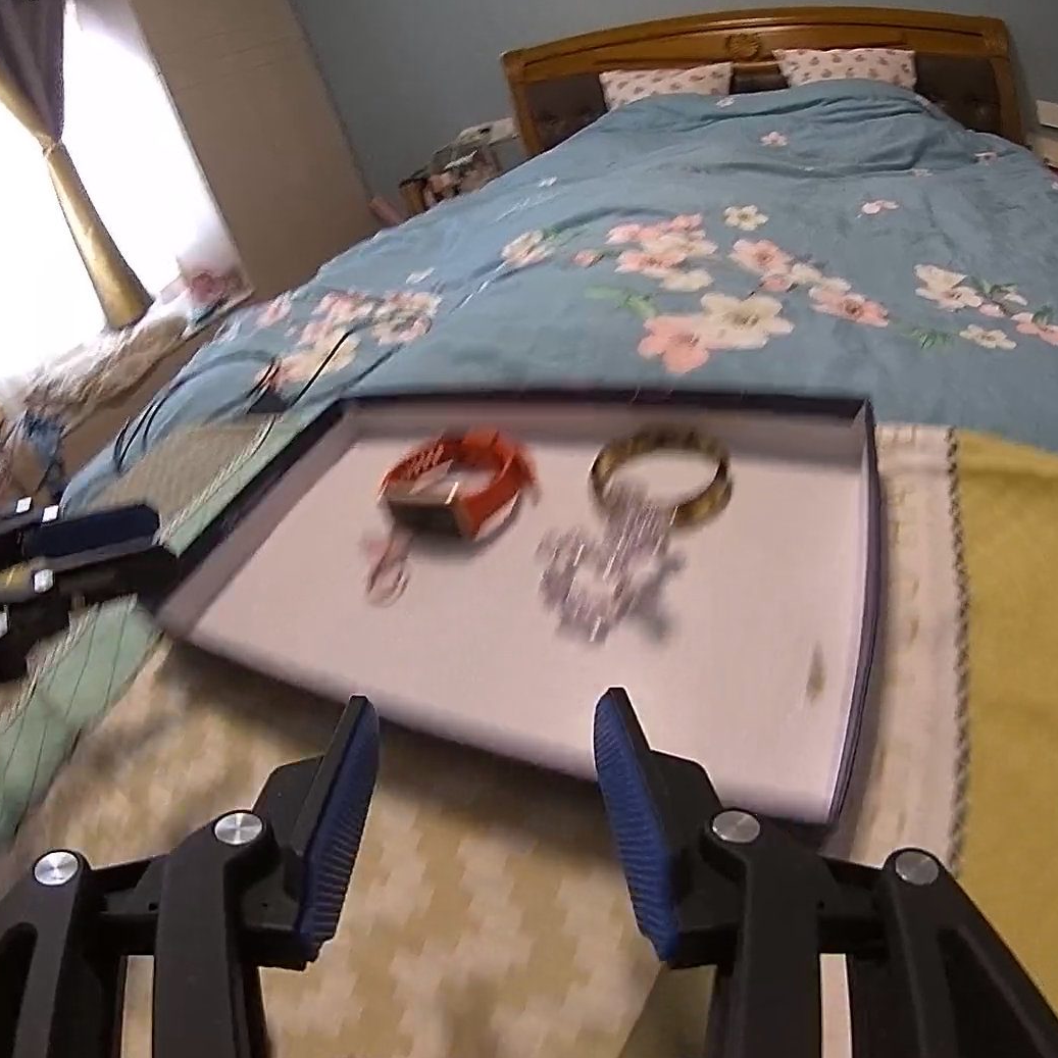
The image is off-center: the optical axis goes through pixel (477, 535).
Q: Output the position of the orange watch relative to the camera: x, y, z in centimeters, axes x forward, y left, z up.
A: (27.8, 2.8, 2.9)
